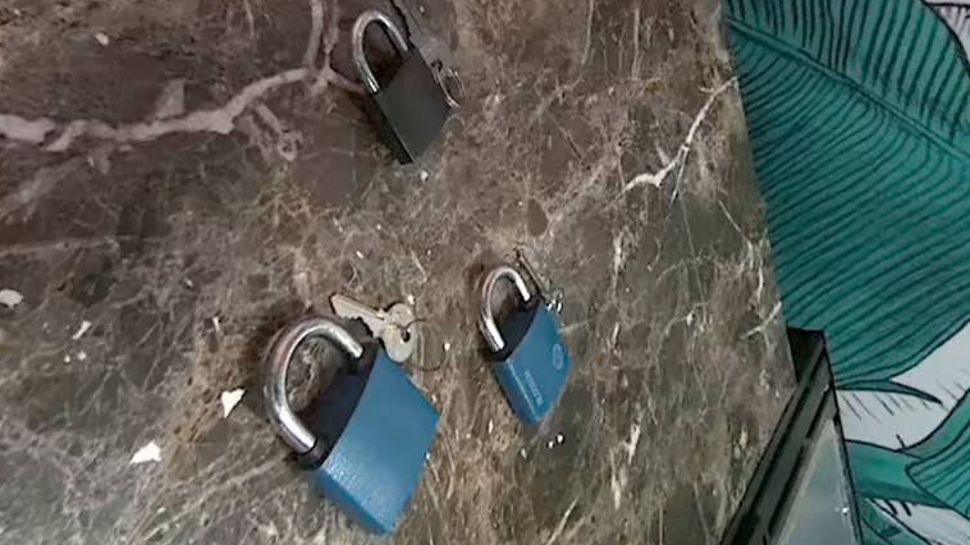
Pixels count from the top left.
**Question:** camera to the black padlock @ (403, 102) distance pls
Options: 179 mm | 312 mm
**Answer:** 312 mm

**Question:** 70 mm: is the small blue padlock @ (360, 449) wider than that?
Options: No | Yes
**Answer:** No

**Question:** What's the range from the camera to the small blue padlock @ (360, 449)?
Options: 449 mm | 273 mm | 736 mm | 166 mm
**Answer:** 273 mm

